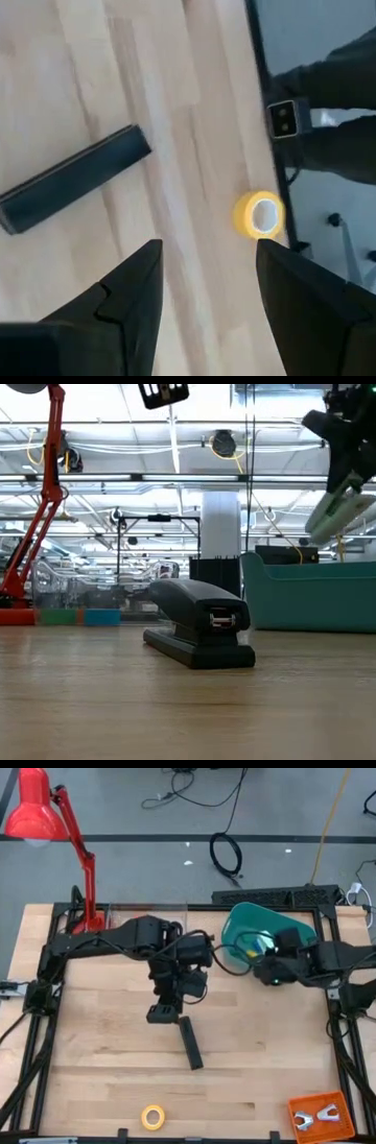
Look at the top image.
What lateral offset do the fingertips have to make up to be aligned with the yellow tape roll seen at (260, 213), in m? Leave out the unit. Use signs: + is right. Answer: 0.092
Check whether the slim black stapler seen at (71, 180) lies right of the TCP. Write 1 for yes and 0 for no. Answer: 0
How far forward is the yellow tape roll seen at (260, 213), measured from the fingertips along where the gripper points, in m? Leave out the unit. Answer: 0.287
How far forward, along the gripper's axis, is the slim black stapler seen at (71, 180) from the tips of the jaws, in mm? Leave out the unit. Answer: 174
